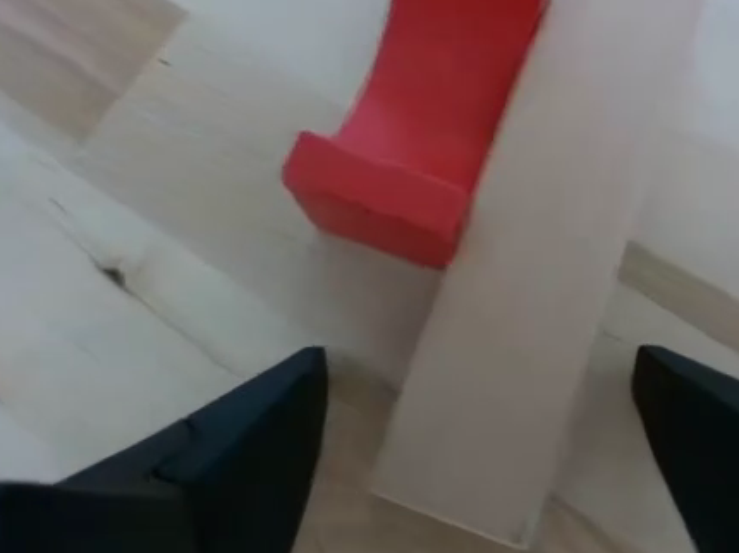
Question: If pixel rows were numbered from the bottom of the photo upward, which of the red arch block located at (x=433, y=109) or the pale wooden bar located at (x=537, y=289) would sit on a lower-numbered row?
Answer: the pale wooden bar

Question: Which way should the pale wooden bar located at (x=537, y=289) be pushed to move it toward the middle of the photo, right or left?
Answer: left

